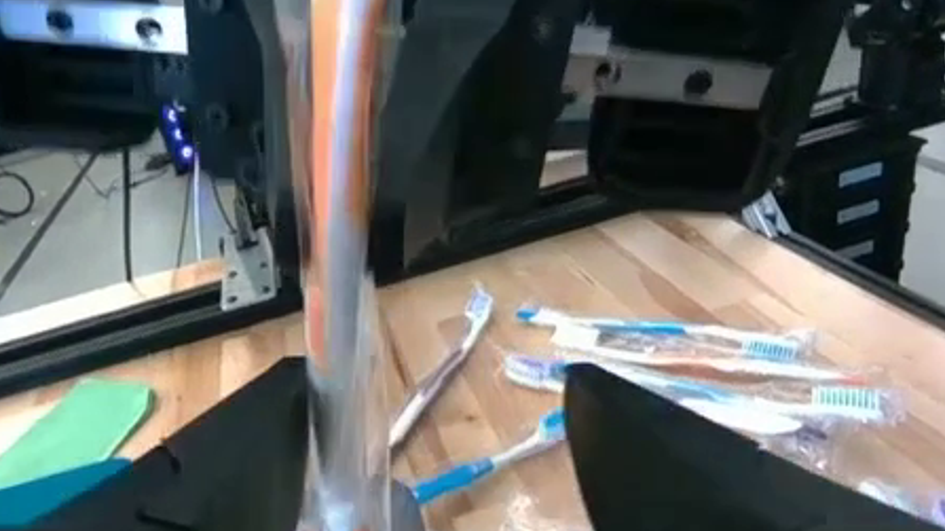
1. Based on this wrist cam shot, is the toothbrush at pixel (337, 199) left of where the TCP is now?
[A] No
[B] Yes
[B] Yes
